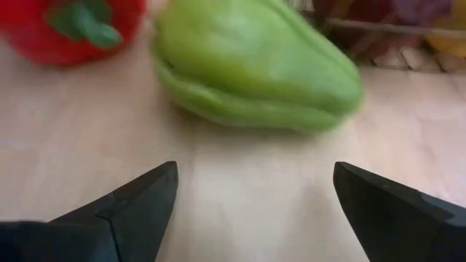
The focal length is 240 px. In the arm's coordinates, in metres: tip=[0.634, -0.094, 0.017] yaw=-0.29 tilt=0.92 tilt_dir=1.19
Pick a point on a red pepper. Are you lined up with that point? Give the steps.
Red pepper: pixel (63, 32)
Going straight down, the gripper lands at: (252, 180)
Offset right in the image ≈ -0.093 m
Offset up in the image ≈ 0.053 m
Image right, in the arm's axes = (cos(yaw), sin(yaw)) = (cos(-0.29), sin(-0.29)) = (0.958, -0.286)
Image up, in the arm's axes = (-sin(yaw), cos(yaw)) = (0.286, 0.958)
Move = offset right × image right + offset up × image up = -0.093 × (0.958, -0.286) + 0.053 × (0.286, 0.958) = (-0.074, 0.077) m
Goal = tip + move = (0.634, -0.094) + (-0.074, 0.077) = (0.560, -0.017) m
Distance to move = √((-0.074)² + 0.077²) = 0.107 m
Lined up (within 0.02 m)? 0.107 ≥ 0.02, so no
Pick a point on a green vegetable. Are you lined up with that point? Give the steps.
Green vegetable: pixel (253, 71)
Going straight down, the gripper lands at: (252, 180)
Offset right in the image ≈ -0.008 m
Offset up in the image ≈ 0.028 m
Image right, in the arm's axes = (cos(yaw), sin(yaw)) = (cos(-0.29), sin(-0.29)) = (0.958, -0.286)
Image up, in the arm's axes = (-sin(yaw), cos(yaw)) = (0.286, 0.958)
Move = offset right × image right + offset up × image up = -0.008 × (0.958, -0.286) + 0.028 × (0.286, 0.958) = (0.000, 0.029) m
Goal = tip + move = (0.634, -0.094) + (0.000, 0.029) = (0.634, -0.065) m
Distance to move = √(0.000² + 0.029²) = 0.029 m
Lined up (within 0.02 m)? 0.029 ≥ 0.02, so no
